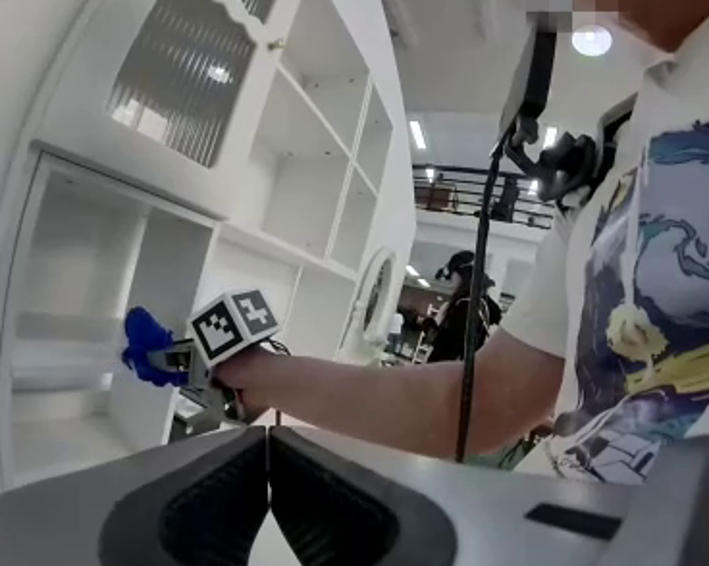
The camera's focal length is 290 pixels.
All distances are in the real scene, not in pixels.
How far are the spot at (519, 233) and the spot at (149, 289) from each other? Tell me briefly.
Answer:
Close to 16.5 feet.
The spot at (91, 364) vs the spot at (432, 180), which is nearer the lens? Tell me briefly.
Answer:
Closer: the spot at (91, 364)
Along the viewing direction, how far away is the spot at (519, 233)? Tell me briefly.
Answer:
Estimated at 14.6 feet.
